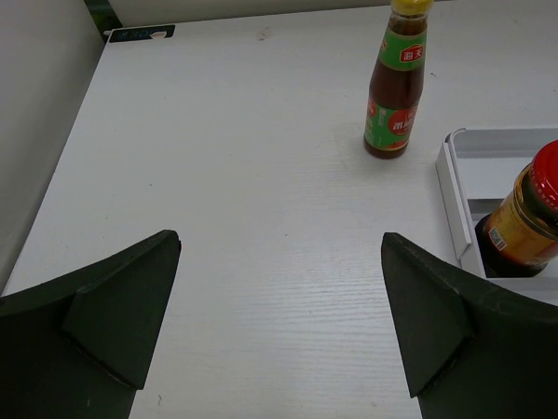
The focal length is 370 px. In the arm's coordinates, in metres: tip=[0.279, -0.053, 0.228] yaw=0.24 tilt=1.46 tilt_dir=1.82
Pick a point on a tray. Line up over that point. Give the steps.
Tray: at (481, 161)
Going straight down, the gripper lands at: (299, 347)
Offset right in the image ~ 0.205 m
Offset up in the image ~ 0.192 m
Image right, in the arm's axes = (cos(yaw), sin(yaw)) = (cos(0.24), sin(0.24)) = (0.971, 0.238)
Image up, in the arm's axes = (-sin(yaw), cos(yaw)) = (-0.238, 0.971)
Move = offset right * image right + offset up * image up = 0.205 * (0.971, 0.238) + 0.192 * (-0.238, 0.971) = (0.153, 0.235) m
Target = tip + move = (0.279, -0.053) + (0.153, 0.235) = (0.432, 0.182) m
Length of the move = sqrt(0.153**2 + 0.235**2) = 0.280 m
Lined up already (within 0.02 m)? 0.280 >= 0.02, so no
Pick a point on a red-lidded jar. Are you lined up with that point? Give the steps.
Red-lidded jar: at (547, 214)
Going straight down, the gripper lands at: (299, 347)
Offset right in the image ~ 0.172 m
Offset up in the image ~ 0.058 m
Image right, in the arm's axes = (cos(yaw), sin(yaw)) = (cos(0.24), sin(0.24)) = (0.971, 0.238)
Image up, in the arm's axes = (-sin(yaw), cos(yaw)) = (-0.238, 0.971)
Move = offset right * image right + offset up * image up = 0.172 * (0.971, 0.238) + 0.058 * (-0.238, 0.971) = (0.153, 0.097) m
Target = tip + move = (0.279, -0.053) + (0.153, 0.097) = (0.432, 0.044) m
Length of the move = sqrt(0.153**2 + 0.097**2) = 0.181 m
Lined up (within 0.02 m)? 0.181 >= 0.02, so no
